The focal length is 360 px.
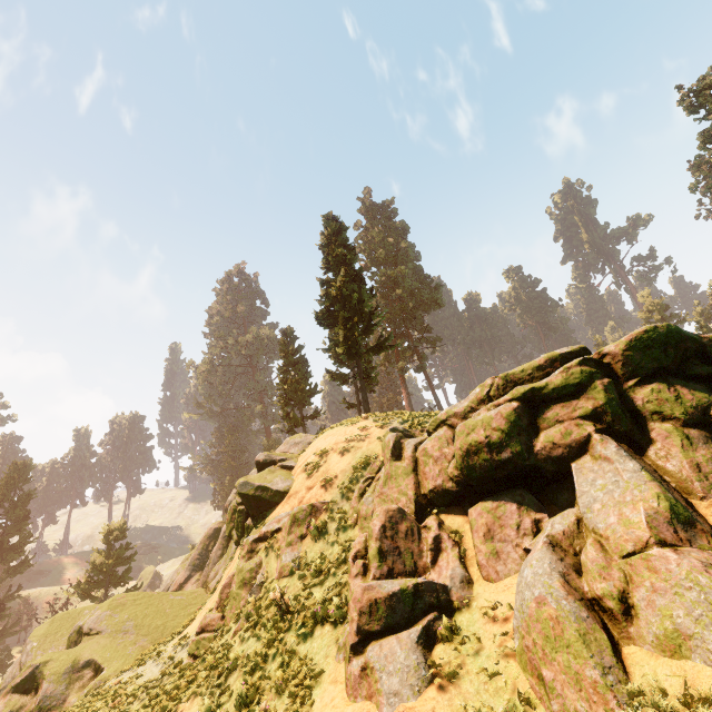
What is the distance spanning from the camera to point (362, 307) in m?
24.5

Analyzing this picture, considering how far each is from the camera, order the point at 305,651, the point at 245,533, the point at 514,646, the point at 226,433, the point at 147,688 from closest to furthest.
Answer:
the point at 514,646, the point at 305,651, the point at 147,688, the point at 245,533, the point at 226,433

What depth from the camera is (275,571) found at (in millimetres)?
12727

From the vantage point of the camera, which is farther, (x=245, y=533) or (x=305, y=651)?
(x=245, y=533)

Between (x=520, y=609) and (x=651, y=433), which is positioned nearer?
(x=520, y=609)

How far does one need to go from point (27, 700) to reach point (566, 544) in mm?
23213

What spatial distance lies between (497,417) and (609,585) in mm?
4339

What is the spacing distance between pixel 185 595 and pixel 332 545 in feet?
53.0

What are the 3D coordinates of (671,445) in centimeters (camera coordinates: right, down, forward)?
(676, 192, 763)

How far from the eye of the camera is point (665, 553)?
547 centimetres

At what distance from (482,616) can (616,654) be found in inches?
108

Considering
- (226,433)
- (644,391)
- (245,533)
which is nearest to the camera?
(644,391)

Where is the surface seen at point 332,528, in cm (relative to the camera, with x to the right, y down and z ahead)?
(-85, 611, 1258)

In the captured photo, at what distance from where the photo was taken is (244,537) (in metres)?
17.1

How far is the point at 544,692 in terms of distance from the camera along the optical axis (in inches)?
209

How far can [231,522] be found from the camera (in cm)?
1997

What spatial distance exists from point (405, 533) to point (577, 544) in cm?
417

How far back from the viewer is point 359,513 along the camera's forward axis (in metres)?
12.2

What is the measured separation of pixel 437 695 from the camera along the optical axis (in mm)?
6031

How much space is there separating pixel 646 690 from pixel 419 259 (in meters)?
53.2

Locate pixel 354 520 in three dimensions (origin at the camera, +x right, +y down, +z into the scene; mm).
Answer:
(-57, 5618, 12188)

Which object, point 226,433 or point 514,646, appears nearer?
point 514,646

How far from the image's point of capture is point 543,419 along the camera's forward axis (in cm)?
933
